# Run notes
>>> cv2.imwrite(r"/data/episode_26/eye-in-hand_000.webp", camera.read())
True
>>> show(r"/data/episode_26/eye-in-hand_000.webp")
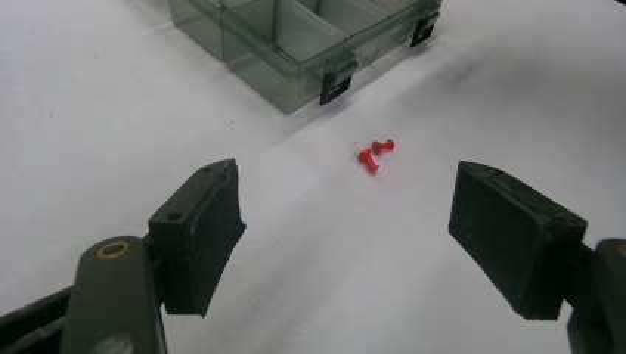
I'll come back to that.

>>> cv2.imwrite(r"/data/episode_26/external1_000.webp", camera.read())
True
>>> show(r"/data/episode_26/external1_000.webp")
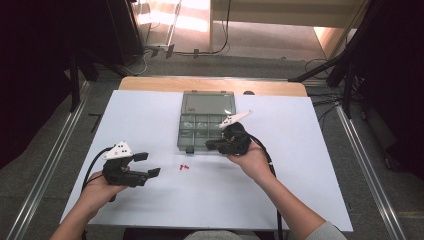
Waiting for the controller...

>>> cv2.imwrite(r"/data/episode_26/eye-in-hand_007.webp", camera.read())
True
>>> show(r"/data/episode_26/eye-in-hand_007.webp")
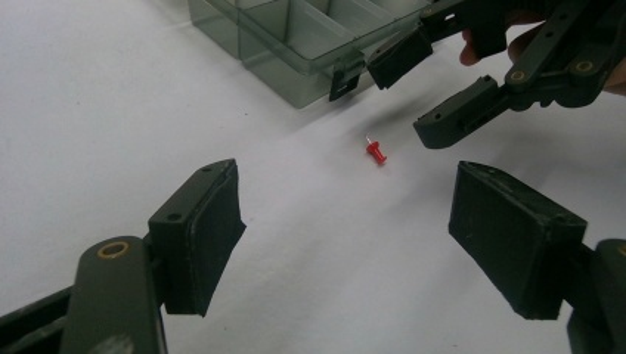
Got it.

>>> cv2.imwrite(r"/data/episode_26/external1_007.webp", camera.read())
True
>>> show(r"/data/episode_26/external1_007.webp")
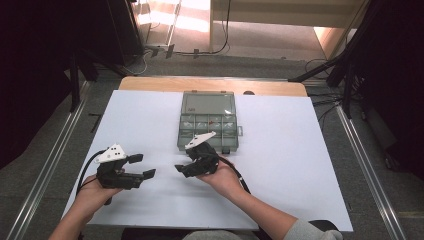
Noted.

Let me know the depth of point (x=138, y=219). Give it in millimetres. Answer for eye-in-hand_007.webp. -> 156 mm from the camera.
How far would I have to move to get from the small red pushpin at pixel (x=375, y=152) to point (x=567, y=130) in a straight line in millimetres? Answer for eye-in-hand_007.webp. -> Somewhere around 185 mm.
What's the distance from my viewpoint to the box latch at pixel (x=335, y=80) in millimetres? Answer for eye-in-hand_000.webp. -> 199 mm, roughly.
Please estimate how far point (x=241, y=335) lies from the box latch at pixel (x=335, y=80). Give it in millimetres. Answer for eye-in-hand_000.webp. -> Best guess: 150 mm.
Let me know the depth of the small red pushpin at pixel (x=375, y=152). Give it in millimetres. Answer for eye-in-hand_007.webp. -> Around 204 mm.
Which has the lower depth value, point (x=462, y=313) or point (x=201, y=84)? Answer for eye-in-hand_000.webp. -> Going with point (x=462, y=313).
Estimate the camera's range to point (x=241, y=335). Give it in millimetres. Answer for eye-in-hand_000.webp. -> The camera is 134 mm from point (x=241, y=335).
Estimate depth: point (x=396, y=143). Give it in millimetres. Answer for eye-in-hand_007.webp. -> It's roughly 219 mm from the lens.
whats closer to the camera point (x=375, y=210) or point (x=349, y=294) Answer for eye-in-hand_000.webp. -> That's point (x=349, y=294).
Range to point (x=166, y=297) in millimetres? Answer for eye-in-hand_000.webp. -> Estimated at 71 mm.
